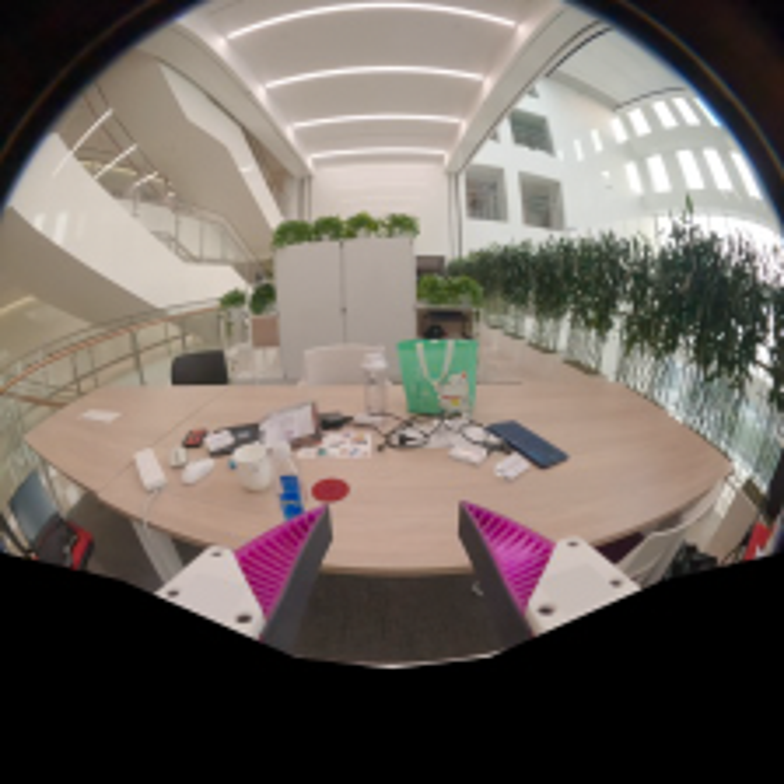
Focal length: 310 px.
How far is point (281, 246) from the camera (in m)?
3.023
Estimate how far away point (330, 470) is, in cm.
76.1
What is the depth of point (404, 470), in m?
0.762
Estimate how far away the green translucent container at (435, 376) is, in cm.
107.6
